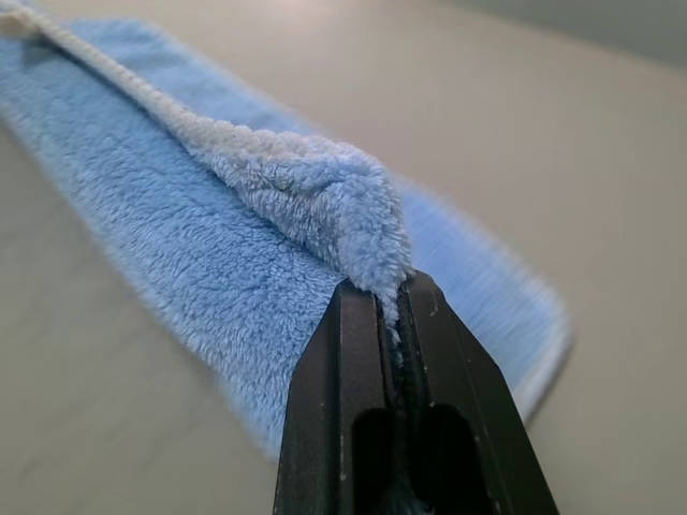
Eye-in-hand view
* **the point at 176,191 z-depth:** 130 millimetres.
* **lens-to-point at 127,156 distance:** 145 millimetres.
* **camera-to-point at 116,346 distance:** 122 millimetres.
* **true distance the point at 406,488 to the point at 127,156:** 135 millimetres.
